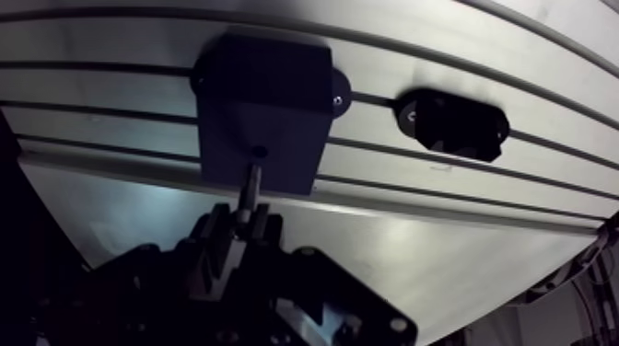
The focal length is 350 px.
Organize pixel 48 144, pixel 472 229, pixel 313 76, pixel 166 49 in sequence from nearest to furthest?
pixel 313 76
pixel 166 49
pixel 48 144
pixel 472 229

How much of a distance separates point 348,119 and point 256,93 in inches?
4.34

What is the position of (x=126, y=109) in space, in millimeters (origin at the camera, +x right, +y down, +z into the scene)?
(-155, -64, 273)

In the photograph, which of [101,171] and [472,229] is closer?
[101,171]

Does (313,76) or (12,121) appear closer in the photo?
(313,76)

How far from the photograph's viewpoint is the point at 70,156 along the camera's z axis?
12.72 inches

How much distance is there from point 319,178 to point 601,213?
40.9 centimetres

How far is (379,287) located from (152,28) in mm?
461

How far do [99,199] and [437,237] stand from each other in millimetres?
403

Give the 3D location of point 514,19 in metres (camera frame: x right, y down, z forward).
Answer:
(0.147, -0.115, 0.197)

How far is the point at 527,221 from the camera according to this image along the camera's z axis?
0.386 m

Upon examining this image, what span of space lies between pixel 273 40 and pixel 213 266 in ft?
0.502

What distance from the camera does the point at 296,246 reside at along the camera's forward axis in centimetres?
42.3

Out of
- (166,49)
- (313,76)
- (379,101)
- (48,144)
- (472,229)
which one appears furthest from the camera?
(472,229)

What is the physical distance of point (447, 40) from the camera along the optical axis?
21.4 cm

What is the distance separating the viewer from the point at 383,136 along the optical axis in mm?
290

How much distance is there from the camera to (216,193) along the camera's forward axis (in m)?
0.343

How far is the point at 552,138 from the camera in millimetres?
275

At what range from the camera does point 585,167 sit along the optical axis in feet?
0.989

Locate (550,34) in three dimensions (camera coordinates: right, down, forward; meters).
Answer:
(0.183, -0.111, 0.200)

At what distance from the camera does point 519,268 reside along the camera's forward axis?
0.467m

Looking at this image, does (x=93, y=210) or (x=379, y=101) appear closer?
(x=379, y=101)

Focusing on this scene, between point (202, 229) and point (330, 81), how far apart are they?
113mm
